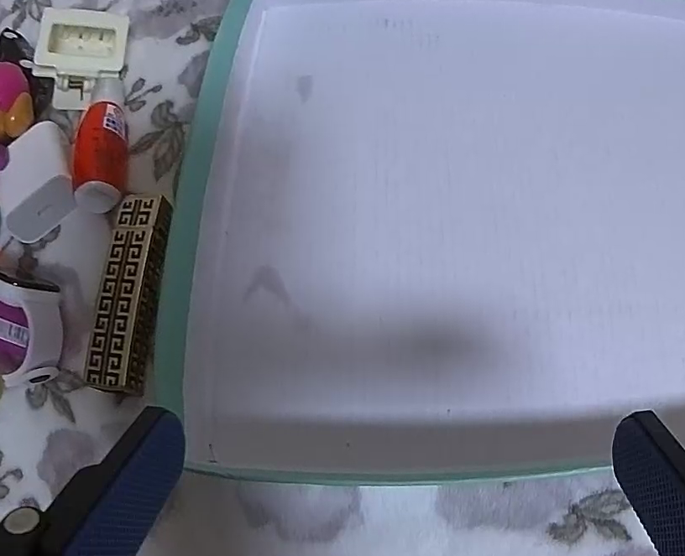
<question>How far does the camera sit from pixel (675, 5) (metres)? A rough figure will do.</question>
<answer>roughly 0.21 m</answer>
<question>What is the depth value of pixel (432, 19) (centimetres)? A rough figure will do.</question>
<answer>roughly 23 cm</answer>
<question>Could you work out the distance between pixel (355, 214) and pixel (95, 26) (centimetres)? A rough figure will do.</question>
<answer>roughly 18 cm</answer>
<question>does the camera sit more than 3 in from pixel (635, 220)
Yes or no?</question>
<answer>yes</answer>
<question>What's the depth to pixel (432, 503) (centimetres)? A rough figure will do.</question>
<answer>roughly 16 cm</answer>
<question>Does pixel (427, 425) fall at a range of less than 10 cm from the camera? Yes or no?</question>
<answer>no</answer>
